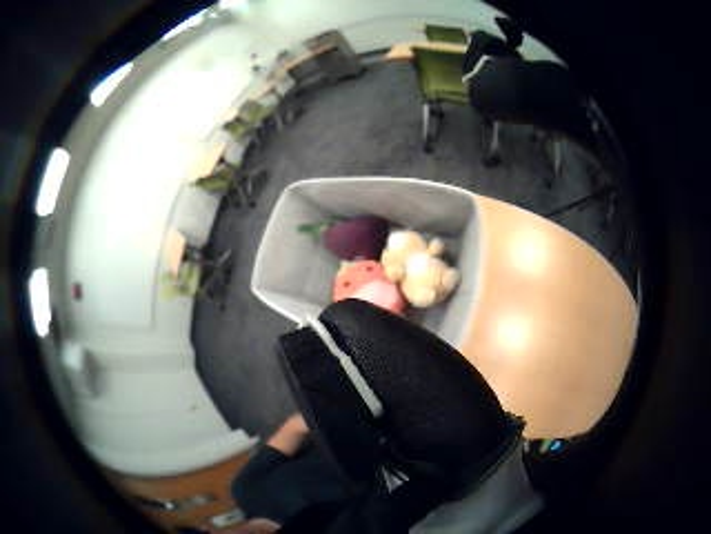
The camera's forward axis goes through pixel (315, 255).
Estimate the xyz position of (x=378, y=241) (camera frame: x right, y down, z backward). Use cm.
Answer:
(13.8, -3.2, -36.6)

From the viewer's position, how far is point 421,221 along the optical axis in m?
0.314

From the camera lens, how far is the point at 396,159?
1.252 metres

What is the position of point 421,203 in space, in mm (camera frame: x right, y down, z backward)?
(183, -91, -264)

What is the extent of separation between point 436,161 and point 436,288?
137.8 cm

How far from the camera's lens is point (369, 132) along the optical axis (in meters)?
1.456

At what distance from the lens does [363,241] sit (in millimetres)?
359

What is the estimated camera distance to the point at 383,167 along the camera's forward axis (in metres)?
1.298

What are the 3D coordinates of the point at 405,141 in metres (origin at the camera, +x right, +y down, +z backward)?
(0.793, -1.016, -1.238)

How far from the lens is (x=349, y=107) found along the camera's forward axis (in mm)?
1692

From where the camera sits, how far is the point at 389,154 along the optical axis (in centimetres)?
129.4

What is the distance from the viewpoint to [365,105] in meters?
1.580

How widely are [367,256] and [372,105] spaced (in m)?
2.170

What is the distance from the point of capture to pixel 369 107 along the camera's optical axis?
5.044 ft

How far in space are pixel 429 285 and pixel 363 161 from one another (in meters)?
1.509
